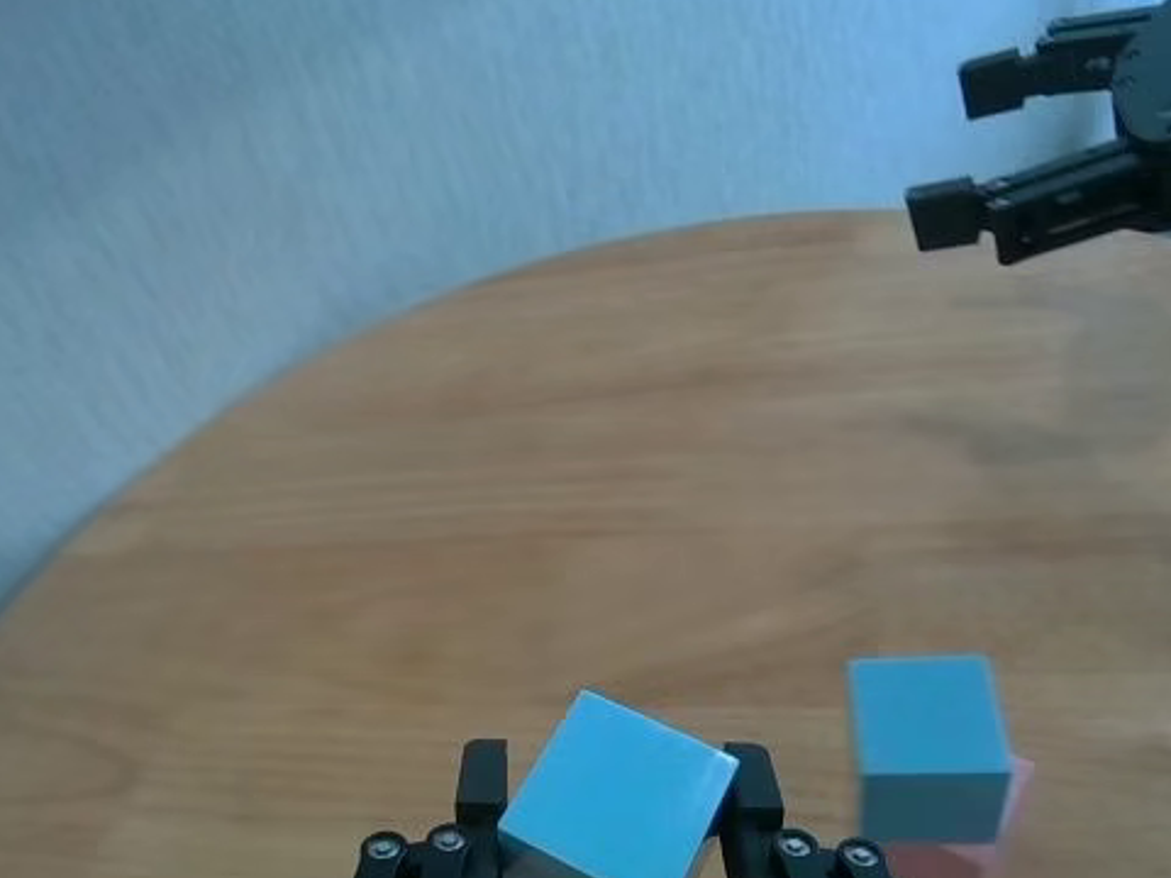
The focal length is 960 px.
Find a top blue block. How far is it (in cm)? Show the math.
Pixel: (925, 713)
Opposite edges: (853, 719), (1002, 712)
Apparent span = √((1002 - 853)² + (719 - 712)²) = 149 px
Real span ≈ 3.0 cm
Distance = focal length · real span / apparent span = 960 · 3.0 / 149 = 19.3 cm
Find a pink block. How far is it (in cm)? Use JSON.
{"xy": [947, 876], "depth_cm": 22.0}
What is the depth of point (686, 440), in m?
0.382
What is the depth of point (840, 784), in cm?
26.3
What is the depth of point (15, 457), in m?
0.411
